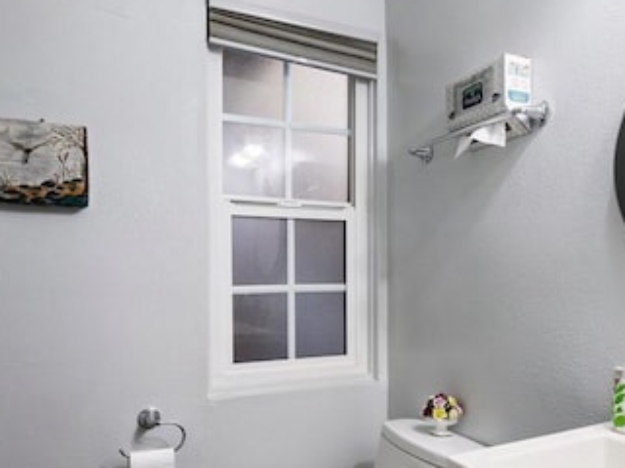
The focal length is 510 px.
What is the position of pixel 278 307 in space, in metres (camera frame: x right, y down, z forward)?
(-0.12, 0.28, 1.97)

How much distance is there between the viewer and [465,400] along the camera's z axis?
5.06 ft

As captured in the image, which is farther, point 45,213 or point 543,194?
point 45,213

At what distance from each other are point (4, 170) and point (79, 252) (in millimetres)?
297

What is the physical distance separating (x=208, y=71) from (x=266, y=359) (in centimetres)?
106

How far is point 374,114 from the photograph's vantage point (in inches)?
81.1

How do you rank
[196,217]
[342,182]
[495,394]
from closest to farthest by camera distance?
[495,394]
[196,217]
[342,182]

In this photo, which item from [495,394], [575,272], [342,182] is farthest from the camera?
[342,182]

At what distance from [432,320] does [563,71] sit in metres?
0.87

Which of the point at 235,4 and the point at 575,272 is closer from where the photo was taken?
the point at 575,272

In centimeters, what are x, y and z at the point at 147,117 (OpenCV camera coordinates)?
(-52, -37, 174)

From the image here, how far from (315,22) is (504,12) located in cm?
73

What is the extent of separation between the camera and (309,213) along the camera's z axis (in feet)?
6.60

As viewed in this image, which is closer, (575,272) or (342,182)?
(575,272)

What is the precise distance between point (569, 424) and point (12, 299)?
62.0 inches

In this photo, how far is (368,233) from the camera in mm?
2037

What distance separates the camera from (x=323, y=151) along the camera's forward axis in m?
2.08

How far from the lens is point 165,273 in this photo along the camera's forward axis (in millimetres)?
1735

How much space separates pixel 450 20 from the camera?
5.62 feet

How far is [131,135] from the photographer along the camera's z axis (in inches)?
67.7

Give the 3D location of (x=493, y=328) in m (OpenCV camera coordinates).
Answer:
(0.54, 0.28, 1.46)

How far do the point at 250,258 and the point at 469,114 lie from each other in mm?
938

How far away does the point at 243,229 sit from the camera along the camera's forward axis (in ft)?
6.36
